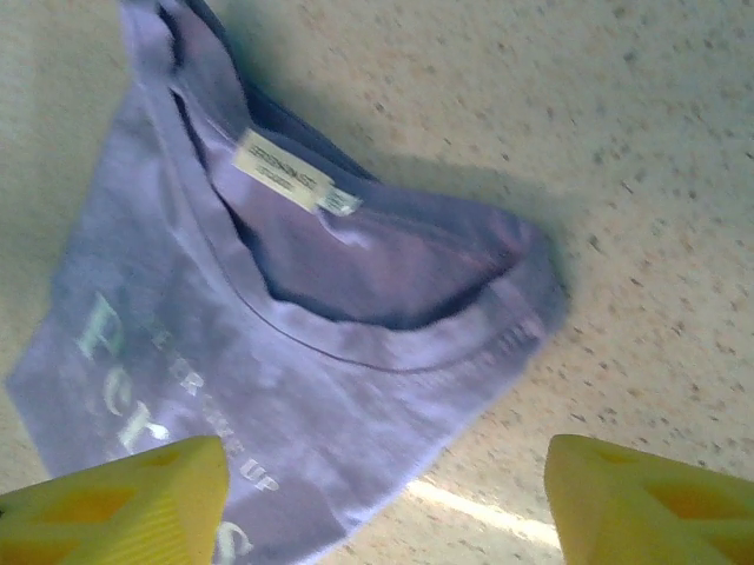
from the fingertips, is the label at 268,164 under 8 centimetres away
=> No
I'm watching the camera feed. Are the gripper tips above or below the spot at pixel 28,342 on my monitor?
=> Below
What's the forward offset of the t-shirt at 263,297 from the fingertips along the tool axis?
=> 11.4 centimetres
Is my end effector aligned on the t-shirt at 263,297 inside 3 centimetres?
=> No
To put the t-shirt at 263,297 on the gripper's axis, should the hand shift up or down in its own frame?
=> Down
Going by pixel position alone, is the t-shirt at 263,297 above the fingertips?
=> Yes
